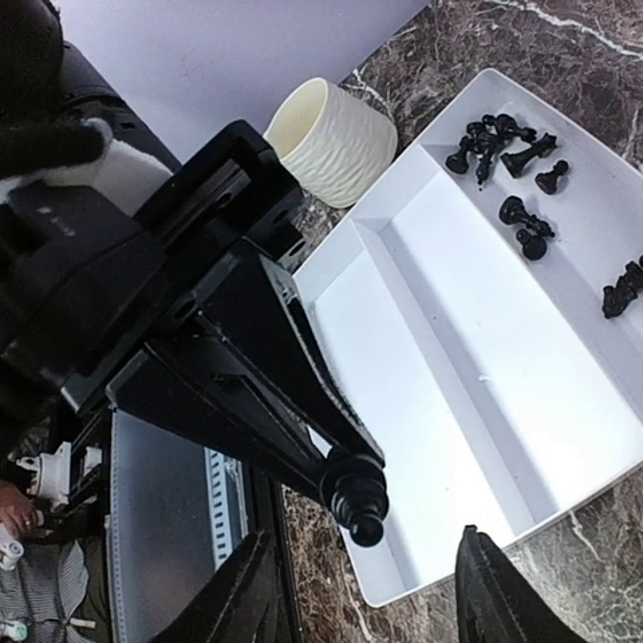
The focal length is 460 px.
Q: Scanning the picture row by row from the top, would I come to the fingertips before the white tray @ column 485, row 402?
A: No.
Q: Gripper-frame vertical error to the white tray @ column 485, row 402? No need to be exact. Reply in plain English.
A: Go 7 centimeters down.
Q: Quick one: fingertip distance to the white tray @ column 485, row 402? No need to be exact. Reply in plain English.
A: Close to 19 centimeters.
